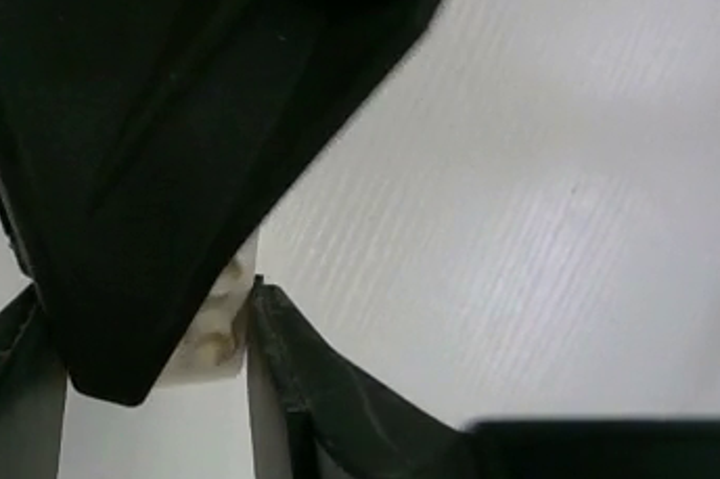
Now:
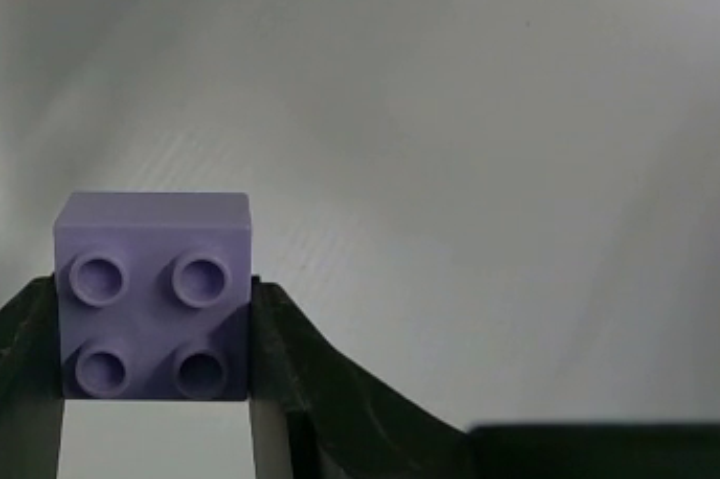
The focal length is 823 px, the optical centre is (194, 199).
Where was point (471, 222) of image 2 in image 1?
[562, 148]
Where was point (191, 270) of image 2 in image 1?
moved
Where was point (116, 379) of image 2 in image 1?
moved
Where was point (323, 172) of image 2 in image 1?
[380, 122]
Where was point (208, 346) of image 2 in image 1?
moved
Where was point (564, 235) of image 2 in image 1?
[684, 146]
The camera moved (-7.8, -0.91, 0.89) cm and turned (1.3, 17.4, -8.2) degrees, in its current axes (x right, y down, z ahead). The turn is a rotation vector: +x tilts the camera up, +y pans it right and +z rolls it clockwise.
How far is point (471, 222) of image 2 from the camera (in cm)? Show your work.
In image 1: (562, 148)
Lens distortion: small
Without the rotation = (562, 148) rotated by (-1.3, -17.4, 8.2) degrees = (293, 202)
Shift in x = 293 − 471 = -178 px
Pixels from centre = 293 − 194 = 99 px
Depth = (focal length × move right − pixels from centre × move ahead) / shift = (823 × (-7.8) − 99 × 0.89) / (-178) = (-6419.4 − 88.11) / (-178) = -6507.51 / (-178) = 36.6 cm
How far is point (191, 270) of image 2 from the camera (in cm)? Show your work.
In image 1: it moved, so can't triangulate
Estimated depth ≈ 12.9 cm
